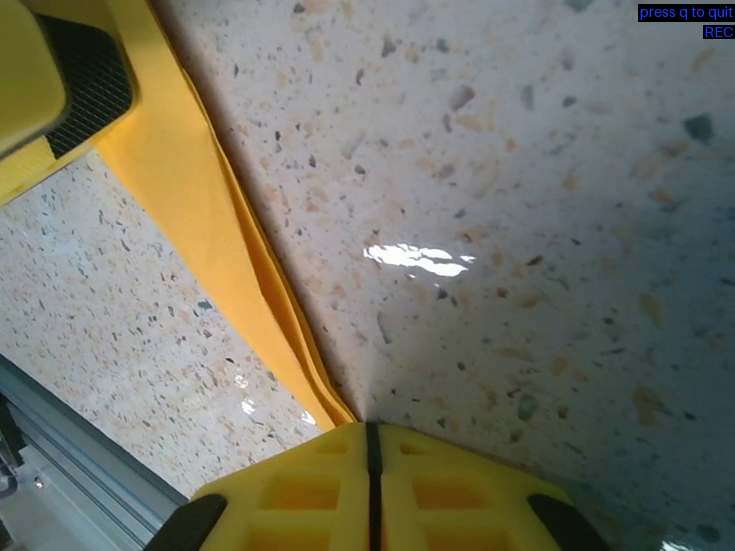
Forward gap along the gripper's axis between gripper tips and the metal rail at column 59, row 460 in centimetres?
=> 14 centimetres
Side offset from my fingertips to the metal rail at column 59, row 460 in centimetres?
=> Left: 21 centimetres
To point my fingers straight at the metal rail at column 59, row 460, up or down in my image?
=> Down
